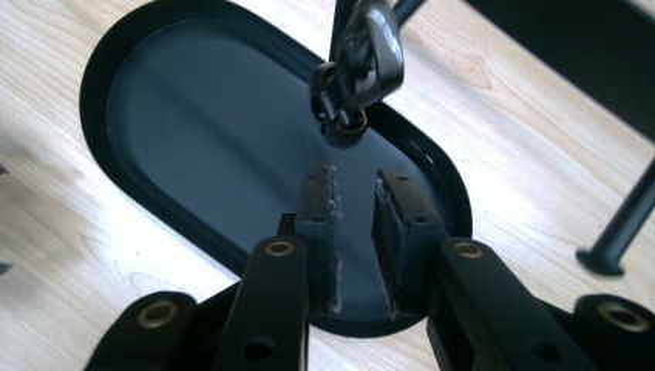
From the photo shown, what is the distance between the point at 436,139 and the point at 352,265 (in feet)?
0.39

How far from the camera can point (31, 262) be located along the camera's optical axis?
0.24m

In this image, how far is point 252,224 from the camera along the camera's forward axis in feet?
0.83

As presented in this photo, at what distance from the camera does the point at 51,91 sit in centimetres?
25.3

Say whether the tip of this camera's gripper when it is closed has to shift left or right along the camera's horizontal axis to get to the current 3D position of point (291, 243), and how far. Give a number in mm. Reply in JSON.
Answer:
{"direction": "left", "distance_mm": 17}

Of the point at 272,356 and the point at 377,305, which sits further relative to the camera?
the point at 377,305

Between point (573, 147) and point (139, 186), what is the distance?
0.35m

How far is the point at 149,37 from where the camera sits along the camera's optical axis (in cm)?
25.5

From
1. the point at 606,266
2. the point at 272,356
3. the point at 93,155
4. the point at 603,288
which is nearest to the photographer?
the point at 272,356

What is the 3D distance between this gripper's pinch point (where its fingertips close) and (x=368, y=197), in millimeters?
148

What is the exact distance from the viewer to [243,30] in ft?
0.84

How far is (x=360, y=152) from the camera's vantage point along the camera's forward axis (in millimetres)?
260

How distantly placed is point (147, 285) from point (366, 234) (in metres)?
0.17

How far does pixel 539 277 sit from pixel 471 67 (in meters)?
0.18

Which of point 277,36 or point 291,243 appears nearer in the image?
point 291,243

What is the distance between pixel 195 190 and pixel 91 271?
0.314ft

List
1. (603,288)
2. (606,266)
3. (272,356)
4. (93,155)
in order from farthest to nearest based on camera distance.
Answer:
(603,288), (93,155), (606,266), (272,356)

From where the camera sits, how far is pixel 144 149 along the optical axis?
0.829 feet

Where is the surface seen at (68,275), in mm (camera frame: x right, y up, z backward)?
(-191, -67, -246)

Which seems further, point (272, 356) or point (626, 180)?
point (626, 180)

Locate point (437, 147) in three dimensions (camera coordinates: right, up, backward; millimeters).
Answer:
(81, 28, -246)

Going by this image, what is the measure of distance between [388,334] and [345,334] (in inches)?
1.38

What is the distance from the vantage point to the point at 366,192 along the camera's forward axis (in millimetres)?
259

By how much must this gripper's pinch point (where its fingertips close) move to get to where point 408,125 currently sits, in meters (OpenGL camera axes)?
(0.051, 0.050, -0.136)

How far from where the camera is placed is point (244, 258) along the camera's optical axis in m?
0.25

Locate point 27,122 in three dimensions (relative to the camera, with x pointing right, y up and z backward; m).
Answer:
(-0.225, 0.047, -0.251)

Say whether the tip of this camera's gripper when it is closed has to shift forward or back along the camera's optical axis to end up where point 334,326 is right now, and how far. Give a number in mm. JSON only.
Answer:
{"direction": "forward", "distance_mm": 126}
